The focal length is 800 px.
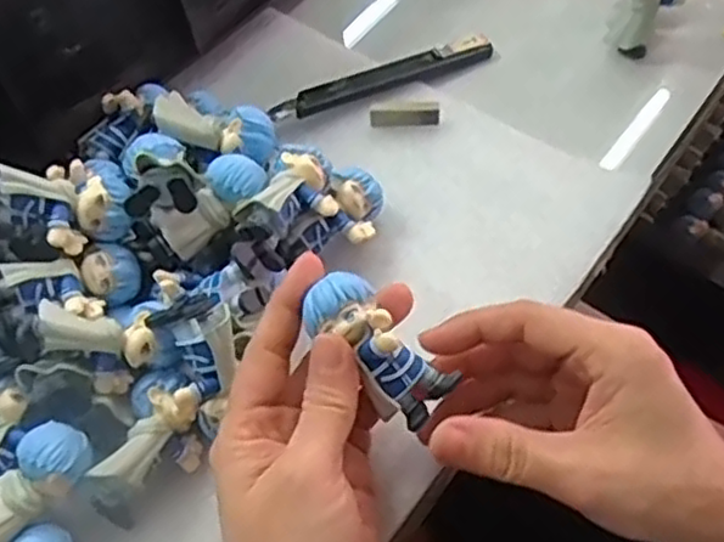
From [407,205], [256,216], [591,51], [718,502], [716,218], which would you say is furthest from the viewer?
[716,218]

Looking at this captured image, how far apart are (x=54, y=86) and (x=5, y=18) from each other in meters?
0.046

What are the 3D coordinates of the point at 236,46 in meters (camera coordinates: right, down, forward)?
(-0.076, -0.135, 0.482)

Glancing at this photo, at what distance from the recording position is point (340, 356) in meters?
0.281

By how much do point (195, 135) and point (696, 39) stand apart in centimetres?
29.2

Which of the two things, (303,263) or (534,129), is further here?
(534,129)

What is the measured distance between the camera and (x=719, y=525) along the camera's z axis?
266 mm

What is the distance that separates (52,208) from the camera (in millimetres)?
331

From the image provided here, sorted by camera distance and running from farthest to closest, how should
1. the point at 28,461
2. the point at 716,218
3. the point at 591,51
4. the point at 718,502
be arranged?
the point at 716,218 > the point at 591,51 > the point at 28,461 > the point at 718,502

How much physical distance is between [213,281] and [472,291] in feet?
0.388

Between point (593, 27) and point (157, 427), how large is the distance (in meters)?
0.338

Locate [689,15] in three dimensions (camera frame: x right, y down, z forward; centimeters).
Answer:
(18.8, -14.7, 45.6)

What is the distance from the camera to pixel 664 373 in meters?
0.275

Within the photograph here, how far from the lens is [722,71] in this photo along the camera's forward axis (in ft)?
1.489

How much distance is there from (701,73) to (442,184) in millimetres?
172

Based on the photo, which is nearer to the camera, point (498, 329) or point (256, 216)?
point (498, 329)

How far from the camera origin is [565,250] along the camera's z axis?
0.374 meters

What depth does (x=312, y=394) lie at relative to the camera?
279mm

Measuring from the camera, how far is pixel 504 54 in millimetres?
467

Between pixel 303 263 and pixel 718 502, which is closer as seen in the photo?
pixel 718 502

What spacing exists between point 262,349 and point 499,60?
0.260 m

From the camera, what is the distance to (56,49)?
406mm

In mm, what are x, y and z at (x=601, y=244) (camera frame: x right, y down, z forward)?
(113, -12, 374)
